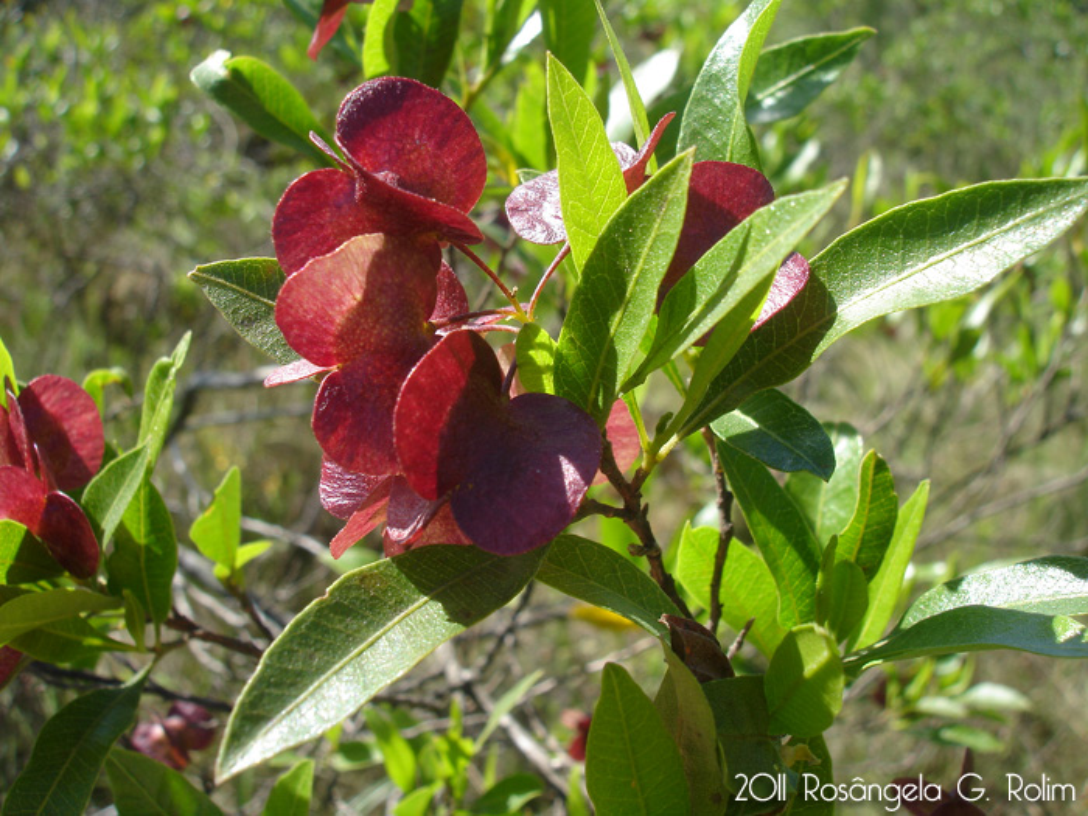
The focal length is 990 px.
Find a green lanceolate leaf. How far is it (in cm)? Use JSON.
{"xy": [362, 644], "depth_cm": 10.5}
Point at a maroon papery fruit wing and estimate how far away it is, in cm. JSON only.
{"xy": [446, 412], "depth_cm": 10.1}
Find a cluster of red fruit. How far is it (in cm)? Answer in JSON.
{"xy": [414, 344], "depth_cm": 10.5}
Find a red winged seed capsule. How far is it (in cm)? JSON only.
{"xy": [387, 174], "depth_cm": 10.6}
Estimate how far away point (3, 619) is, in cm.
12.5
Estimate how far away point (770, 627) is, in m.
0.145
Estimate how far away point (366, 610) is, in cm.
10.7
